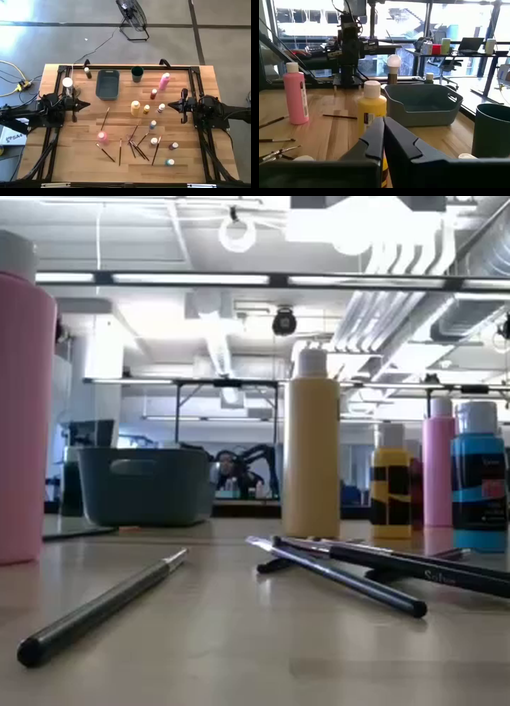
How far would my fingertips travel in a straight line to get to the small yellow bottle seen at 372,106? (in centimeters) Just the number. 15.7
